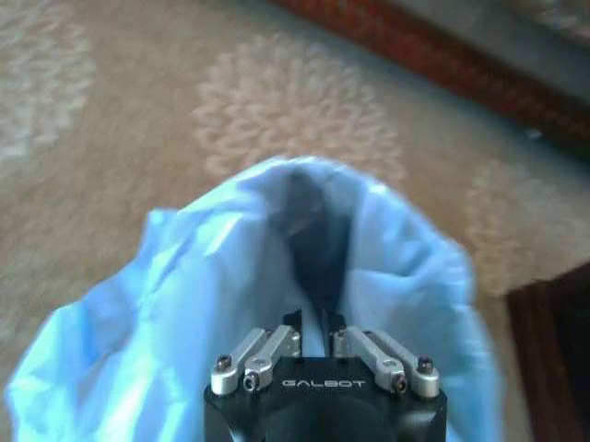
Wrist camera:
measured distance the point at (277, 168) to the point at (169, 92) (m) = 0.41
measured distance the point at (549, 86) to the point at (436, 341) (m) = 0.72
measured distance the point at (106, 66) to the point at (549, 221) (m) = 1.02
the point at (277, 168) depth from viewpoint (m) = 0.23
